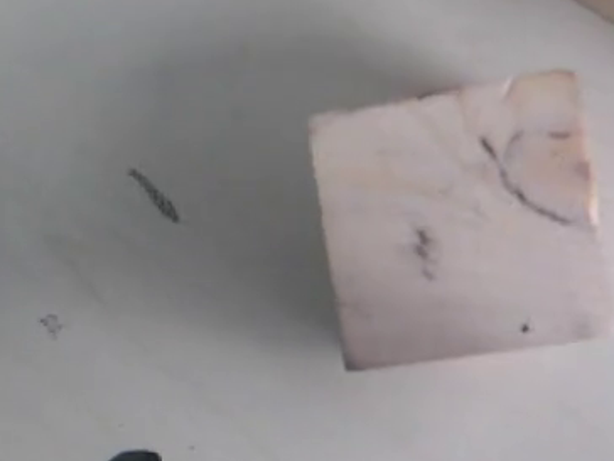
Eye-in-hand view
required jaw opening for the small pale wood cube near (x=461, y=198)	3.9 cm
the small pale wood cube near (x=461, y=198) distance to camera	12.1 cm
